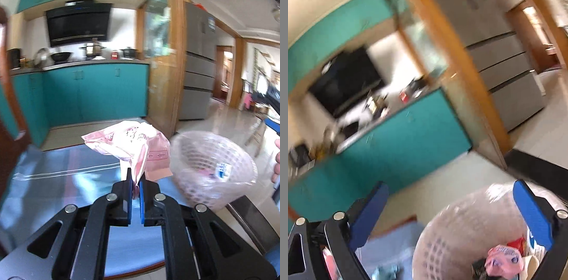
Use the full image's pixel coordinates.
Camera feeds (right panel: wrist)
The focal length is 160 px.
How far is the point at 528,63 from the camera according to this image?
1.388 metres

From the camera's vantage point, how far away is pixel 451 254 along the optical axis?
303 mm

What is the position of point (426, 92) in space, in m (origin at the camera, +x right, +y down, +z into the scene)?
(-0.020, -0.459, 1.533)

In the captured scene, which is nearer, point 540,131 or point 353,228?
point 353,228

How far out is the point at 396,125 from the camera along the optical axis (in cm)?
155.7

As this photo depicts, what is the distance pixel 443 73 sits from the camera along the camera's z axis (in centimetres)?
126.9

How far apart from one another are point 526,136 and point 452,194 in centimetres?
86.4

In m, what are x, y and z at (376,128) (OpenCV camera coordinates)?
(-0.513, -0.116, 1.539)

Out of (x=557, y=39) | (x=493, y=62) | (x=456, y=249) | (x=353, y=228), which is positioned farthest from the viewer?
(x=557, y=39)

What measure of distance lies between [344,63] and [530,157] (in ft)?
6.838

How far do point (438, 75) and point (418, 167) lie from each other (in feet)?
3.081

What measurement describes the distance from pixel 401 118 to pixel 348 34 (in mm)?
1216

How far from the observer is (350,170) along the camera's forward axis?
5.173 ft

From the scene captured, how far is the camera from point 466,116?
4.308 ft

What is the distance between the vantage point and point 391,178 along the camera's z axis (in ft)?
5.401

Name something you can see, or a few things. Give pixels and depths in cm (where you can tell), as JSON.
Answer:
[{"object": "pink packet", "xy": [504, 257]}, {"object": "wastebasket", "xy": [428, 231], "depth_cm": 31.1}]

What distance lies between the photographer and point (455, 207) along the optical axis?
34.2cm

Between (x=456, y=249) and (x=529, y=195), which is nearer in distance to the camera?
(x=529, y=195)
